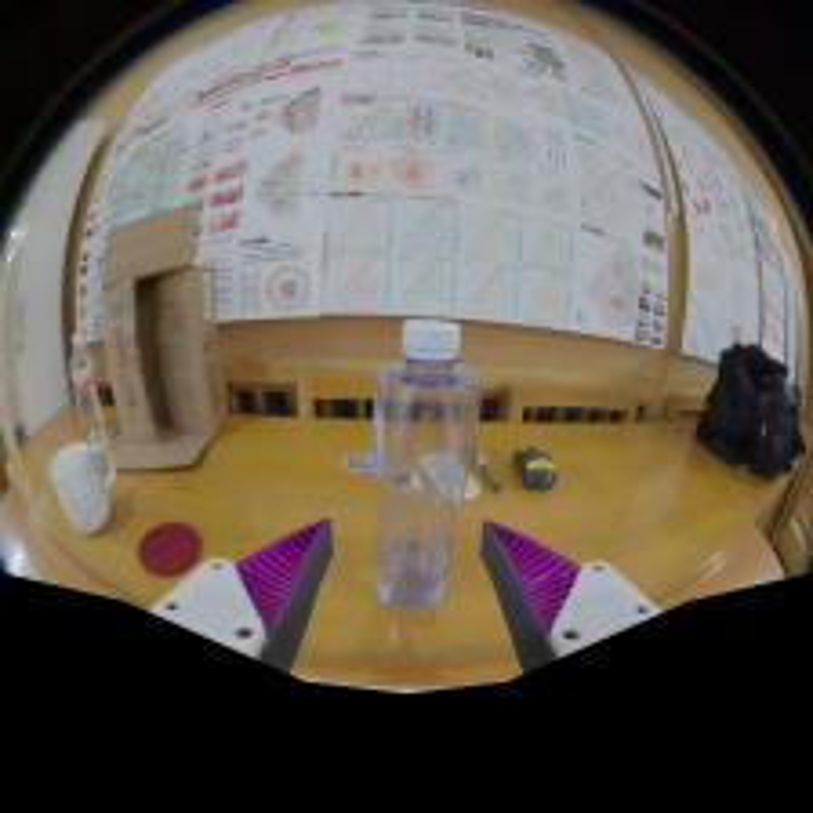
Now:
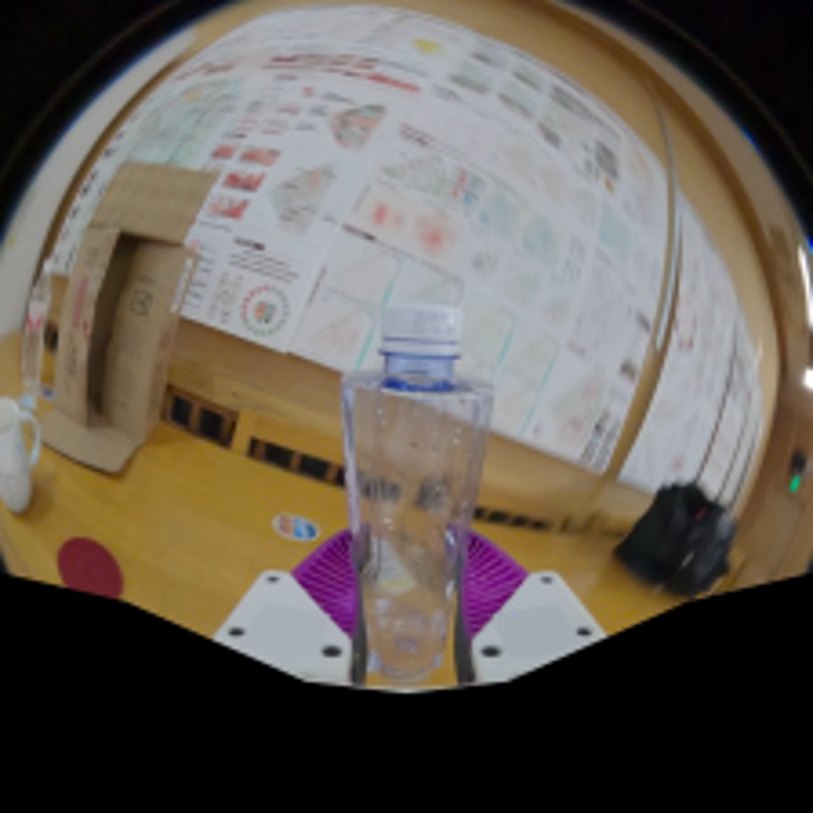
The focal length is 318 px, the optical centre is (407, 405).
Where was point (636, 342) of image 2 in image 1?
[651, 211]
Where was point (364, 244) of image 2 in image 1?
[353, 201]
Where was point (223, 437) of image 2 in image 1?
[290, 409]
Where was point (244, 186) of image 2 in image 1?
[230, 200]
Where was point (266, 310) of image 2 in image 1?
[290, 287]
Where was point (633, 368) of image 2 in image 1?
[657, 237]
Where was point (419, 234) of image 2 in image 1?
[397, 174]
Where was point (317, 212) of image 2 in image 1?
[301, 192]
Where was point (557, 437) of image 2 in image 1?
[604, 321]
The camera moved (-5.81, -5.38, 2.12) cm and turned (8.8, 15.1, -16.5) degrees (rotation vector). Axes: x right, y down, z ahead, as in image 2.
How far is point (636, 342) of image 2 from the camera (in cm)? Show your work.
Same point in image 1: (651, 211)
Lens distortion: too large to triangulate
Estimated depth ≈ 67.6 cm
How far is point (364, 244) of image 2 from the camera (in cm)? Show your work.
Same point in image 1: (353, 201)
Lens distortion: too large to triangulate
Estimated depth ≈ 49.2 cm
